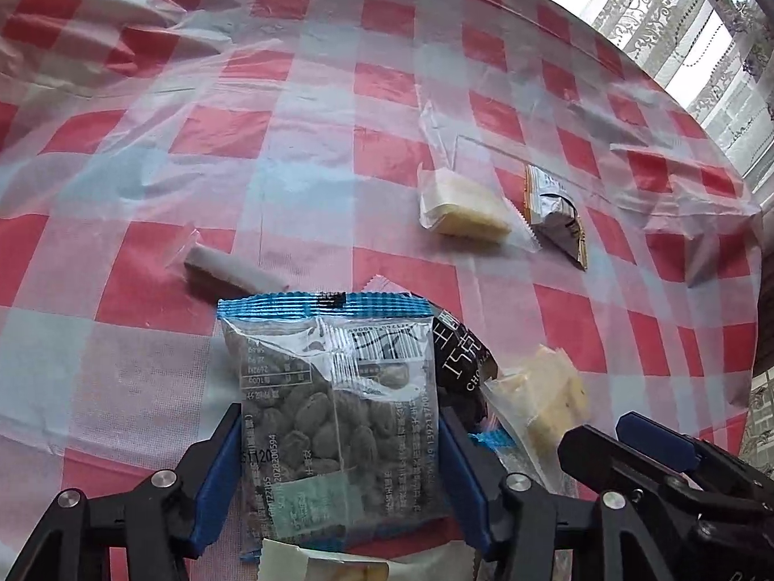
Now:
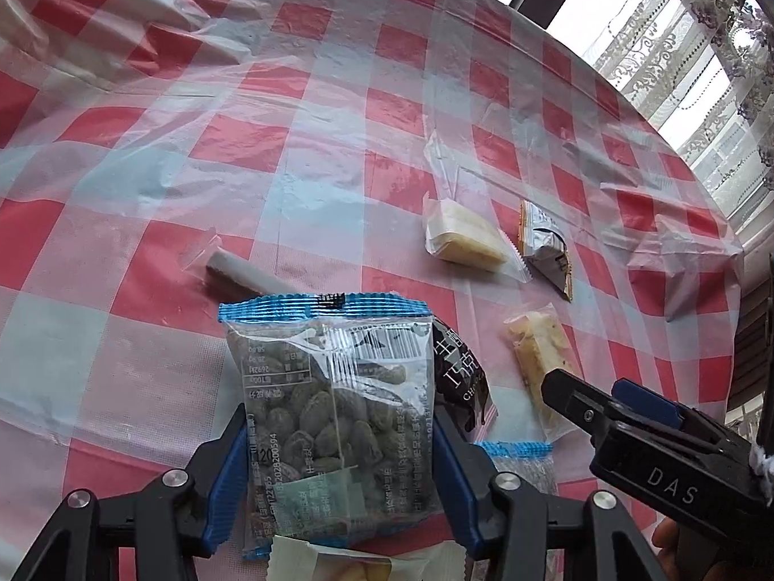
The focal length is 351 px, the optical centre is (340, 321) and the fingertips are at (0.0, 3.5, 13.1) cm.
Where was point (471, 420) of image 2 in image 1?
[479, 411]
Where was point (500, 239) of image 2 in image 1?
[504, 208]
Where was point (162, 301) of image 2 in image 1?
[145, 303]
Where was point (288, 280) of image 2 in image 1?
[272, 270]
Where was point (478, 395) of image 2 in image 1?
[484, 378]
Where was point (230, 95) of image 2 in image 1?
[211, 85]
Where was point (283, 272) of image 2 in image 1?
[267, 261]
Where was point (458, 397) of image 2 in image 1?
[460, 388]
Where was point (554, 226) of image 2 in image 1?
[563, 191]
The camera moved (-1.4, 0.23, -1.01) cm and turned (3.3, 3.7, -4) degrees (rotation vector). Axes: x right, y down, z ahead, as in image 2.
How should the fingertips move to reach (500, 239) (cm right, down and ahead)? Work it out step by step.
Same point in image 1: (504, 208)
Lens distortion: too large to triangulate
Depth ≈ 21.7 cm
Right of the camera ≈ 10.9 cm
Down from the camera ≈ -5.6 cm
Offset = (right, down, depth) - fingertips = (10.9, -5.6, 21.7) - (0.0, 3.5, 13.1) = (10.9, -9.1, 8.6) cm
Between the fingers? no
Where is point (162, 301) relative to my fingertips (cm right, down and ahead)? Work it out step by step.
Same point in image 1: (145, 303)
Lens distortion: too large to triangulate
Depth ≈ 13.9 cm
Right of the camera ≈ -7.8 cm
Down from the camera ≈ -0.8 cm
Offset = (right, down, depth) - fingertips = (-7.8, -0.8, 13.9) - (0.0, 3.5, 13.1) = (-7.8, -4.3, 0.8) cm
Between the fingers? no
